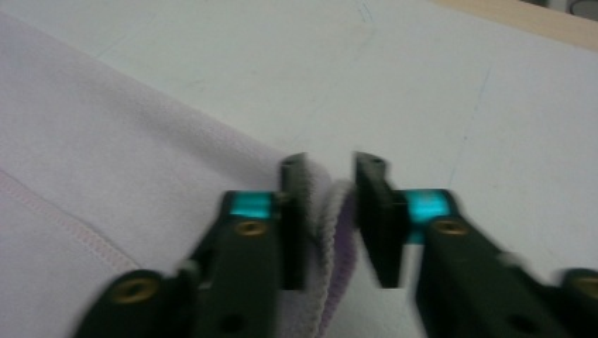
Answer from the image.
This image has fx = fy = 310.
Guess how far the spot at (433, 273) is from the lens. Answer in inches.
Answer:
Approx. 2.5 inches.
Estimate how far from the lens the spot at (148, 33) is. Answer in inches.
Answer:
Approx. 7.6 inches.
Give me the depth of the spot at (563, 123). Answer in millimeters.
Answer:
Approx. 155 millimeters.
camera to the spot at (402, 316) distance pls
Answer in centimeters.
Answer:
Approx. 10.9 centimeters.
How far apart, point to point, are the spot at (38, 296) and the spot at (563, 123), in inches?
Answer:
Approx. 9.6 inches.
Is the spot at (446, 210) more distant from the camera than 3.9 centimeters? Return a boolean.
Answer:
True
